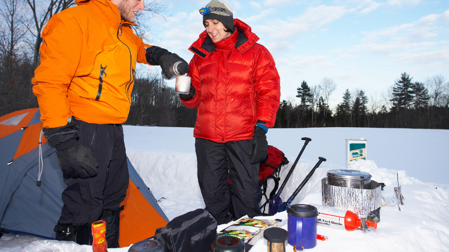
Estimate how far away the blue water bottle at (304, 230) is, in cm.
122.5
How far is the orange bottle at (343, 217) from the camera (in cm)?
142.2
